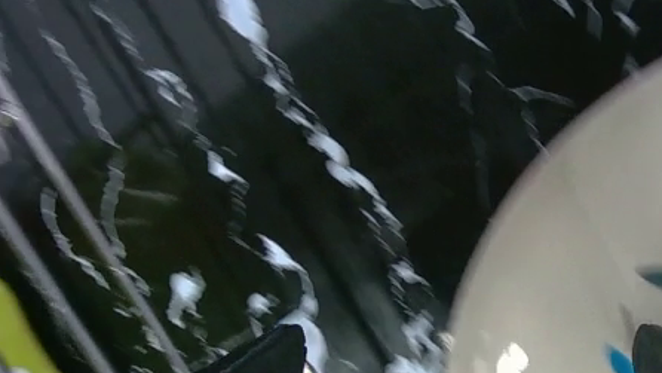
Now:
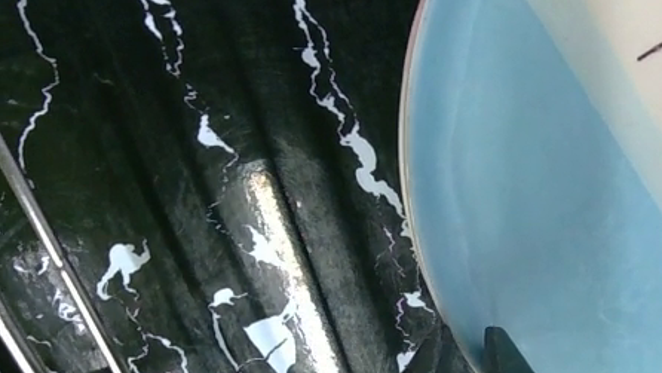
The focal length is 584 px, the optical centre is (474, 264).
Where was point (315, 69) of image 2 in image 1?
[280, 91]
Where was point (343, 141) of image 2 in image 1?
[314, 144]
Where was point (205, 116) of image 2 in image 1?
[215, 154]
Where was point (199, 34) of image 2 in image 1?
[198, 92]
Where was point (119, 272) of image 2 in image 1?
[183, 300]
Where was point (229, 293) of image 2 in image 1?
[261, 300]
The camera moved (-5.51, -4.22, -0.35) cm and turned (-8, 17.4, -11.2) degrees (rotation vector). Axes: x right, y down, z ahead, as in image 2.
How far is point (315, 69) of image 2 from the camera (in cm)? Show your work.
In image 1: (280, 91)
Lens distortion: small
With the camera's turn undone = (280, 91) rotated by (8, -17.4, 11.2) degrees = (91, -103)
Shift in x = 91 - 315 = -224 px
Pixels from centre = 91 - 474 = -383 px
Depth = (focal length * move right - pixels from centre * move ahead) / shift = (584 * (-5.51) - (-383) * (-0.35)) / (-224) = (-3217.84 - 134.05) / (-224) = -3351.89 / (-224) = 15.0 cm
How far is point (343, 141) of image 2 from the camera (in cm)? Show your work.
In image 1: (314, 144)
Lens distortion: small
With the camera's turn undone = (314, 144) rotated by (8, -17.4, 11.2) degrees = (129, -23)
Shift in x = 129 - 343 = -214 px
Pixels from centre = 129 - 474 = -345 px
Depth = (focal length * move right - pixels from centre * move ahead) / shift = (584 * (-5.51) - (-345) * (-0.35)) / (-214) = (-3217.84 - 120.75) / (-214) = -3338.59 / (-214) = 15.6 cm
